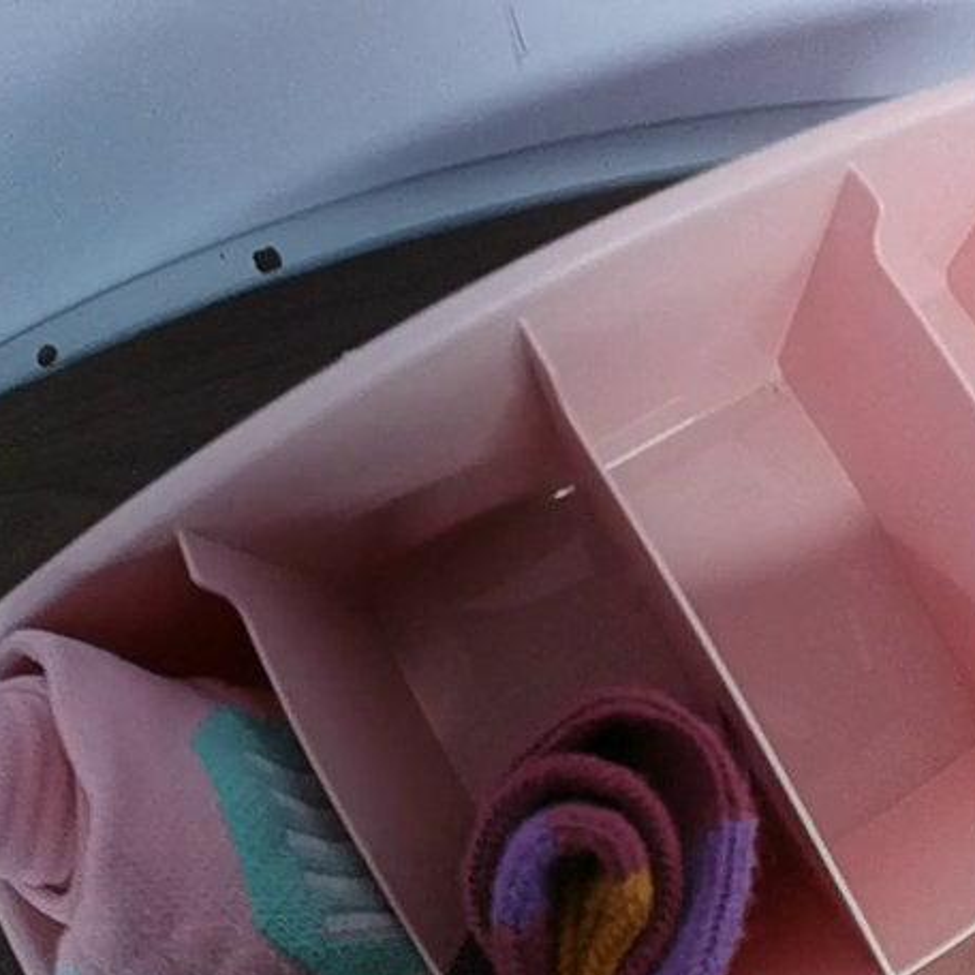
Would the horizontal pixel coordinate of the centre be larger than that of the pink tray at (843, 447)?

no

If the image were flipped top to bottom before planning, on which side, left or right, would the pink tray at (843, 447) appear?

right

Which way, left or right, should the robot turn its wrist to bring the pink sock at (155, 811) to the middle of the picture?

left

